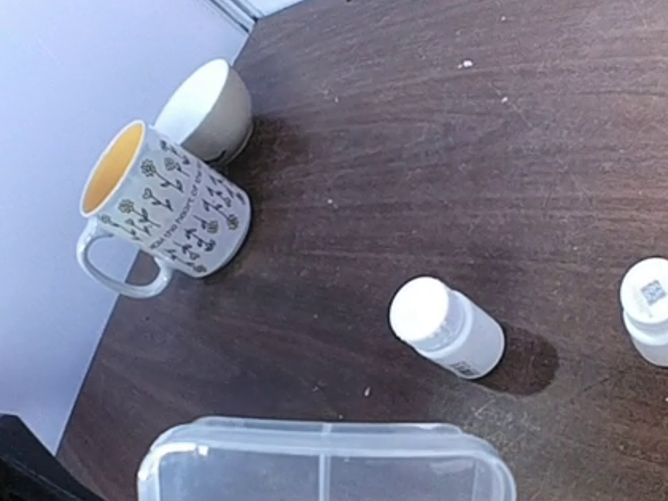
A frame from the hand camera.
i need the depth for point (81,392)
51.6 centimeters.
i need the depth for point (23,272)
52.4 centimeters.
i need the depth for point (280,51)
57.1 centimeters.
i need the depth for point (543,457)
21.5 centimeters.
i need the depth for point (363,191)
37.4 centimeters.
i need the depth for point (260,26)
65.2 centimeters.
